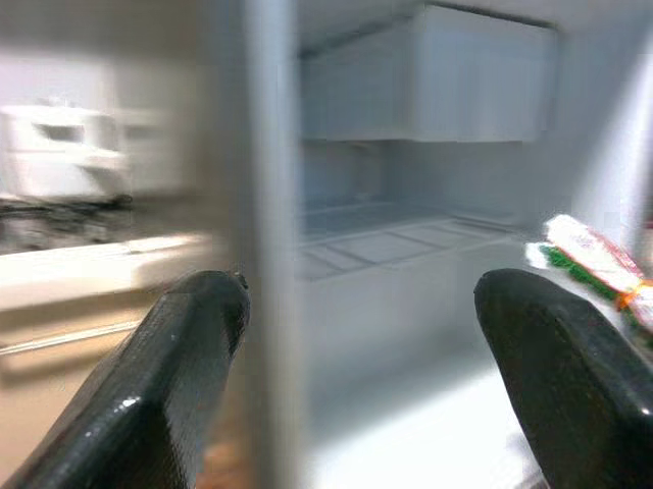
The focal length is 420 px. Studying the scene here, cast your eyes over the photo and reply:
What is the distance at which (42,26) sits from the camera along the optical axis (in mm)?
823

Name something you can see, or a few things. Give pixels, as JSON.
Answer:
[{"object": "packet", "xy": [598, 260]}]

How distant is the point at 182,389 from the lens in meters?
0.063

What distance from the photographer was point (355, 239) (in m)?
0.441

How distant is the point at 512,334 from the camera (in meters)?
0.085

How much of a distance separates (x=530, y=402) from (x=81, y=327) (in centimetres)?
60.3

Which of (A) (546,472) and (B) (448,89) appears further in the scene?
(B) (448,89)

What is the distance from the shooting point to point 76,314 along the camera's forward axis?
1.768 feet

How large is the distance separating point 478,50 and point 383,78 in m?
0.083

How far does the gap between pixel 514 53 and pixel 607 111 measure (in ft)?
0.339

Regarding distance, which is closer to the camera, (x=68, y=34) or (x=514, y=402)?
(x=514, y=402)

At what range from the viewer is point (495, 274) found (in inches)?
3.90

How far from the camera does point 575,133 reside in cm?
41.1

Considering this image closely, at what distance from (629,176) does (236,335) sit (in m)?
0.419

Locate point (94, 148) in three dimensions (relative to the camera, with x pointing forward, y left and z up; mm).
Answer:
(809, 468, 192)

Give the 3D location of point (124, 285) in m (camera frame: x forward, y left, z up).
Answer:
(0.553, 0.277, -0.054)

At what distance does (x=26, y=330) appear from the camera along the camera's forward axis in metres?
0.516

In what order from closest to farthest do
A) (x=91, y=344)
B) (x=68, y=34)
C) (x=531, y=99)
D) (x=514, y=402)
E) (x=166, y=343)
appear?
(x=166, y=343), (x=514, y=402), (x=531, y=99), (x=91, y=344), (x=68, y=34)
